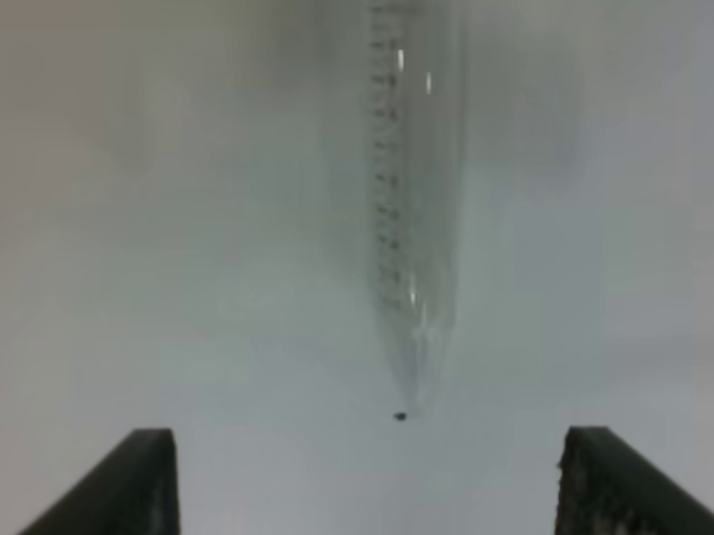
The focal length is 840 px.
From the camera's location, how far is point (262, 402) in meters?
0.209

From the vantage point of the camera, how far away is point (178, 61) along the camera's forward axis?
19.5 centimetres

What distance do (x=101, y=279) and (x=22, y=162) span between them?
0.107ft

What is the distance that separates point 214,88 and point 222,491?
100mm

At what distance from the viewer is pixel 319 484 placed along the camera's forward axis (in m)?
0.213

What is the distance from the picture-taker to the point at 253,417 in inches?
8.24

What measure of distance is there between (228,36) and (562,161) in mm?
82

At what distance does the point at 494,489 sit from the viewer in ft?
0.697

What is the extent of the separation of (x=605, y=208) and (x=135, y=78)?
11.3 cm

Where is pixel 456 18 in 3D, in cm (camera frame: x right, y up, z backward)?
(2.3, 5.6, -19.3)

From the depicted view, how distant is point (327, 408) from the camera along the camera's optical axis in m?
0.209

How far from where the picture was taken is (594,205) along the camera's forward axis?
19.9cm

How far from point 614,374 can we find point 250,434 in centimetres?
9.0

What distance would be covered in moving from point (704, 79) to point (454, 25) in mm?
58

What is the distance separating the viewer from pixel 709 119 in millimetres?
196

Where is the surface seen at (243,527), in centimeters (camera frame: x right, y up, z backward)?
(-2.9, -6.6, -21.5)

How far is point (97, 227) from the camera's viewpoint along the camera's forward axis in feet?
0.661

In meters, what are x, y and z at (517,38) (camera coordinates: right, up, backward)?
(0.036, 0.052, -0.194)
